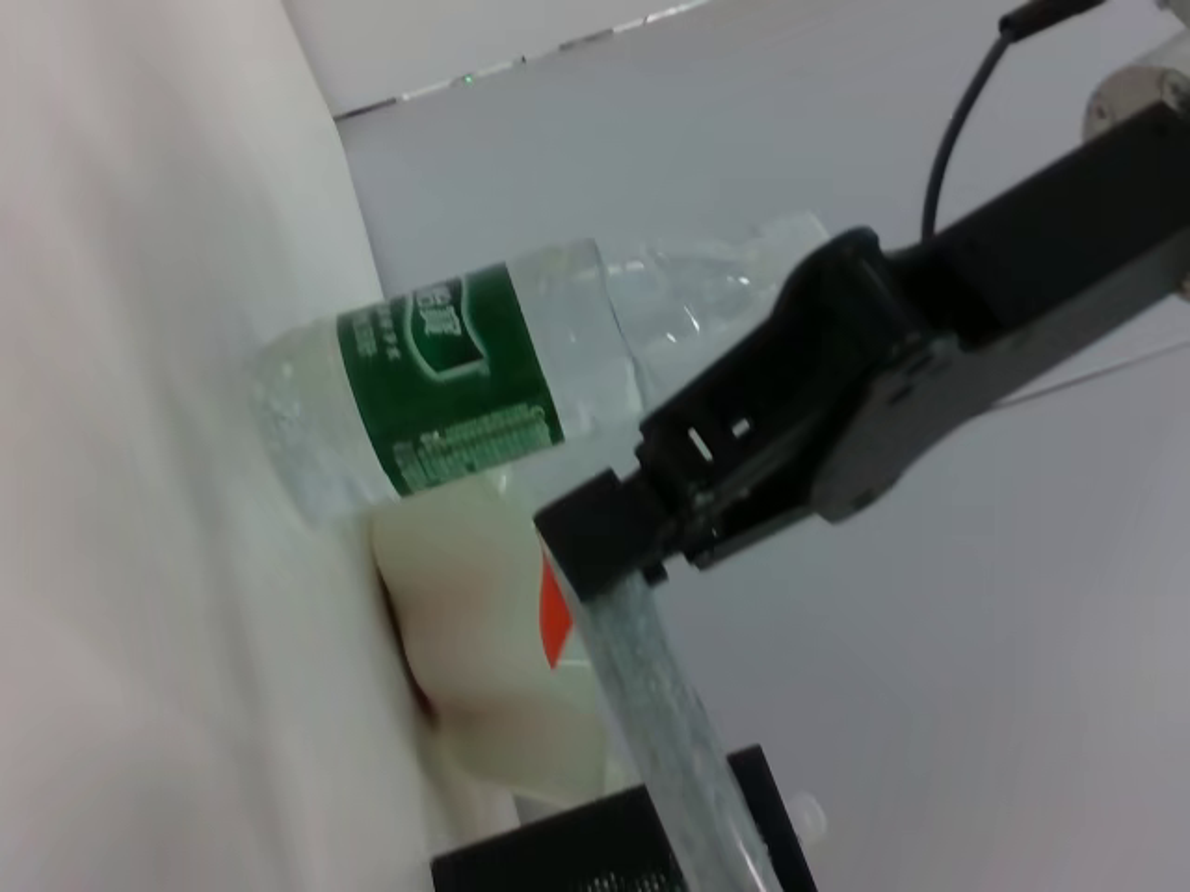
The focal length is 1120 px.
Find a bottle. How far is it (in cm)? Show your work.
Pixel: (436, 385)
Endpoints: (518, 259), (576, 439)
Apparent size = √((576 - 518)² + (439 - 259)²) = 189 px
Real size ≈ 5.8 cm
Depth = focal length · real size / apparent size = 1120 · 5.8 / 189 = 34.4 cm
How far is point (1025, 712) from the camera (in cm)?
60.3
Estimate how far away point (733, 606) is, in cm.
65.3
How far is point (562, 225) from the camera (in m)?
0.799
